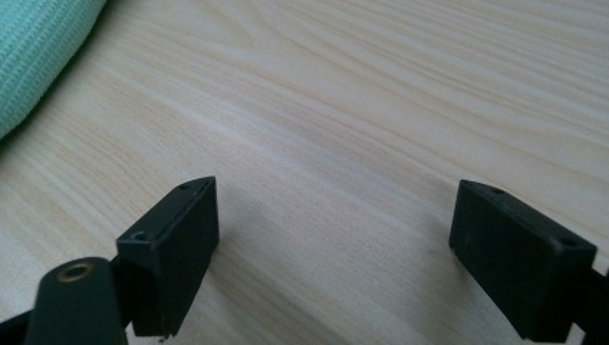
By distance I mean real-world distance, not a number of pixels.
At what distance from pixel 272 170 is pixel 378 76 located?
6.6 centimetres

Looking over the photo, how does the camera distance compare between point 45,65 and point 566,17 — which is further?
point 566,17

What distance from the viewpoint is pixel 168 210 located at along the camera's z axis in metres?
0.07

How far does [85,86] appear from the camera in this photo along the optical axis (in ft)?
0.45

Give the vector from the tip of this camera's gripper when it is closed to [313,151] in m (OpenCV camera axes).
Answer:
(-0.005, -0.014, 0.009)

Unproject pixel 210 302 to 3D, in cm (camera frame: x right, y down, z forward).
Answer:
(-2.8, 4.0, 9.5)

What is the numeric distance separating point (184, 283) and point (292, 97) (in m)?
0.09

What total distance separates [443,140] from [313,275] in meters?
0.07

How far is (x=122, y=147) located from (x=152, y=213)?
69mm

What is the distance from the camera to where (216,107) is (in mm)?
132

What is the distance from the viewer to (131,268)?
0.06m

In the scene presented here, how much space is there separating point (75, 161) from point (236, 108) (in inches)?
2.54

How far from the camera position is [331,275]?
99 millimetres

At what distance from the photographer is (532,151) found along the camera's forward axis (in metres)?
0.12

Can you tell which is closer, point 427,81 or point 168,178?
point 168,178

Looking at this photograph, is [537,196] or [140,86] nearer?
[537,196]

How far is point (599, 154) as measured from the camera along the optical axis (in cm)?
12.0

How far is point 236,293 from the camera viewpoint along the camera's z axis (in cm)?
9.6

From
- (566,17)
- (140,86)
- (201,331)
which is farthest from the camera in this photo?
(566,17)

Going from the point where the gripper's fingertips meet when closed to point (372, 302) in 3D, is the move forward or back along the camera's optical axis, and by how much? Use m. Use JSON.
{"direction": "back", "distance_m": 0.018}

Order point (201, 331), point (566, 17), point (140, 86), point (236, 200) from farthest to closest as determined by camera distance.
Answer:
point (566, 17), point (140, 86), point (236, 200), point (201, 331)

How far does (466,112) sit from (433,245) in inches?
2.42

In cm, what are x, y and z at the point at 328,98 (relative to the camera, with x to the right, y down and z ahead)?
(1.0, -3.2, 13.4)

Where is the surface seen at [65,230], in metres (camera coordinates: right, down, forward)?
(-0.082, 0.020, 0.106)

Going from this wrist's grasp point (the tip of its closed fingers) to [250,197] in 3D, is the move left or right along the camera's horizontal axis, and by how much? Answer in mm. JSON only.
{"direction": "left", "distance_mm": 28}

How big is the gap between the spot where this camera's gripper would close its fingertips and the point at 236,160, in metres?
0.04

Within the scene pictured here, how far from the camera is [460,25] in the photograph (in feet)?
0.52
